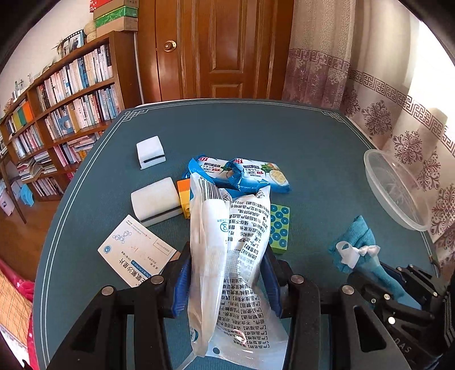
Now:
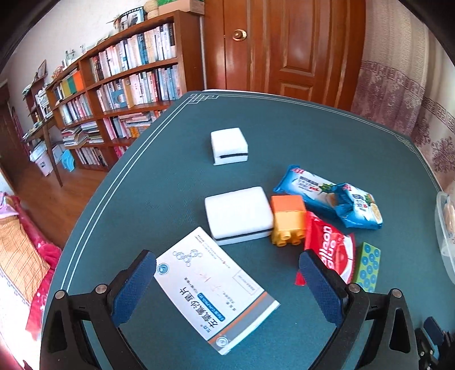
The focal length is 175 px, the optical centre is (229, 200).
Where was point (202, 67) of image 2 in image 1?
[138, 82]
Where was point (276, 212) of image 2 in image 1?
[179, 192]
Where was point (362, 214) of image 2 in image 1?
[255, 179]
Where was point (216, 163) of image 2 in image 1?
[142, 167]
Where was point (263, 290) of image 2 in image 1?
[176, 250]
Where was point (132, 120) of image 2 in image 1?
[79, 144]
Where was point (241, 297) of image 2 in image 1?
[160, 258]
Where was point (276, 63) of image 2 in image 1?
[206, 66]
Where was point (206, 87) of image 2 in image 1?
[143, 101]
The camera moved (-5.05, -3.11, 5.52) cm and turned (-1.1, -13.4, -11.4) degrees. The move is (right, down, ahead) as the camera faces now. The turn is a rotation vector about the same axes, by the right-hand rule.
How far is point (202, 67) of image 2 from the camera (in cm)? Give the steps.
Same point in image 1: (138, 82)
Lens distortion: too large to triangulate
Depth ~ 77.3 cm
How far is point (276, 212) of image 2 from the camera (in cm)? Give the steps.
Same point in image 1: (179, 192)
Lens distortion: small
Without the rotation = (179, 192) rotated by (1.1, 13.4, 11.4) degrees = (224, 184)
Shift in x = 224 - 276 = -52 px
Pixels from centre = 224 - 229 = -5 px
Depth = (focal length * move right - pixels from centre * move ahead) / shift = (175 * (-5.05) - (-5) * 5.52) / (-52) = (-883.75 - (-27.6)) / (-52) = -856.15 / (-52) = 16.5 cm
